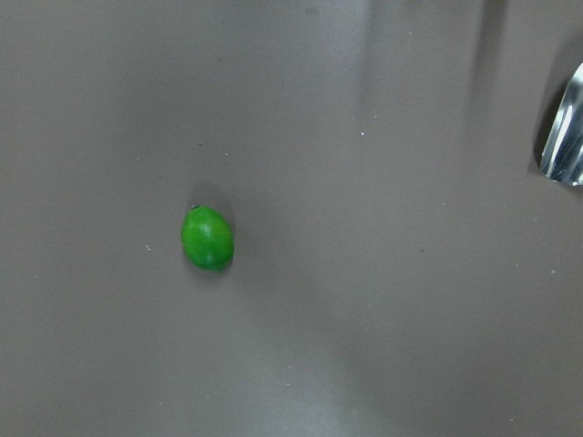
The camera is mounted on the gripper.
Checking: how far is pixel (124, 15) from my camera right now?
46 cm
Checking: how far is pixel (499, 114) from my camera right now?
46 cm
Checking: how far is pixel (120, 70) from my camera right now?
47 cm
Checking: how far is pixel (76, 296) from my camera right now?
49 cm
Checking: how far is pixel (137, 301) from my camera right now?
49 cm
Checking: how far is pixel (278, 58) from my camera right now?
46 cm
